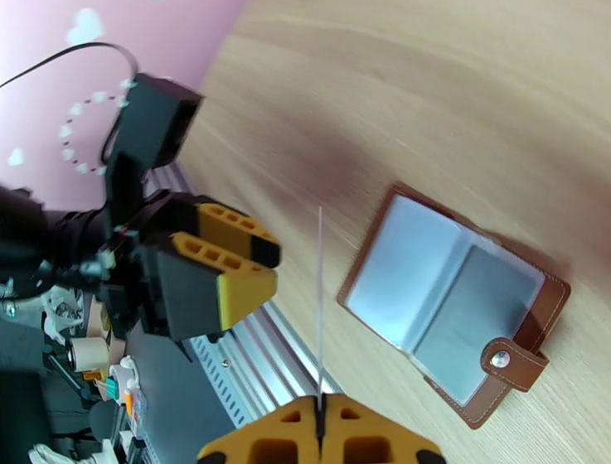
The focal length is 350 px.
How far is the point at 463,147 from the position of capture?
22.6cm

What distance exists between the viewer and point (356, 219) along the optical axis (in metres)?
0.285

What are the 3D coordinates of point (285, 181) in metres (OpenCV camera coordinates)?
(-0.020, -0.050, 0.351)

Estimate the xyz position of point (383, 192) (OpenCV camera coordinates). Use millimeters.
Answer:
(61, -31, 269)

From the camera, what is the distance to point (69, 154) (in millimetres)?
525

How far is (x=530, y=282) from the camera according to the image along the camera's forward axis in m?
0.167

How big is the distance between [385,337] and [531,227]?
127 mm

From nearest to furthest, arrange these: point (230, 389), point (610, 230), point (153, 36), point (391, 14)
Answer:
point (610, 230) < point (391, 14) < point (230, 389) < point (153, 36)

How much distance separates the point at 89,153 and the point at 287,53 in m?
0.428

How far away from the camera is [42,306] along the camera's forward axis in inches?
36.32

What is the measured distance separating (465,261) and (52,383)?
136.90 inches

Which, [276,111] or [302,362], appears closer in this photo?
[302,362]

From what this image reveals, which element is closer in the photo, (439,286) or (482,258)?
(482,258)

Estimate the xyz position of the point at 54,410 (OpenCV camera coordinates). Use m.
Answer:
(-2.268, 1.564, 2.110)

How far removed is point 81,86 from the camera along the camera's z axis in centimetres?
47.1

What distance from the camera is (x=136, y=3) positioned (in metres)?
0.437

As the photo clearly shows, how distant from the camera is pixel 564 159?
0.172m

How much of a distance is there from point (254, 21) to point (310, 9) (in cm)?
12.7

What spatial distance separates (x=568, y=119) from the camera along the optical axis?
0.557 ft

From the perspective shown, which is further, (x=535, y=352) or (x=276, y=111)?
(x=276, y=111)

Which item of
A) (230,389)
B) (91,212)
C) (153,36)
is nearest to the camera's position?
(91,212)

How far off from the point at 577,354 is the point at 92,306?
0.904 metres
